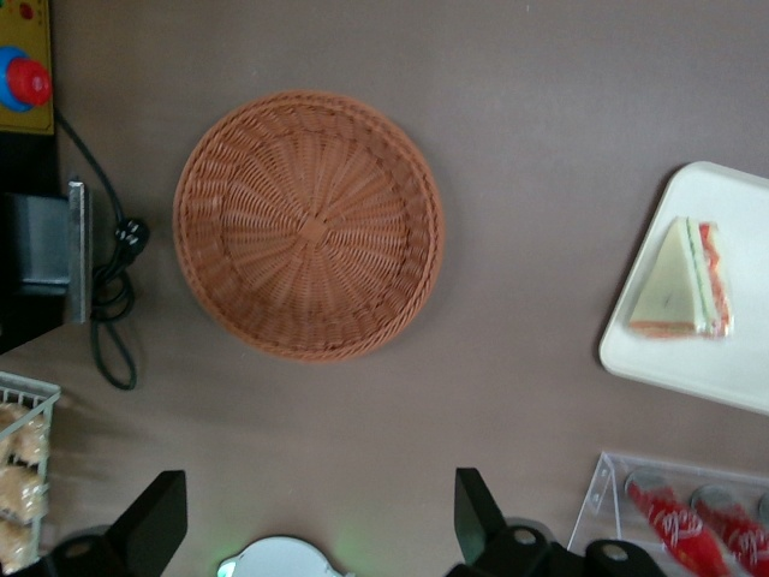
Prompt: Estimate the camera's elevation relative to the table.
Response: The camera is at 21.7 in.

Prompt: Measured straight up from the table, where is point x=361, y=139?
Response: Its height is 0.9 in.

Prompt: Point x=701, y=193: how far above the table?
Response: It's 0.0 in up.

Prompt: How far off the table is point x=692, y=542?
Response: Its height is 4.9 in.

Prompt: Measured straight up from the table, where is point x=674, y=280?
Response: It's 2.2 in up.

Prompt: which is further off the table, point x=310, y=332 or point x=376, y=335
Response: It's point x=376, y=335.

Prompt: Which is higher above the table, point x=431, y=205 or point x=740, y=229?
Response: Point x=431, y=205 is higher.

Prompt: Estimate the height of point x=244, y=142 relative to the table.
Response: It's 1.0 in up.

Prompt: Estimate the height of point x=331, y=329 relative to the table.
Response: It's 1.1 in up.

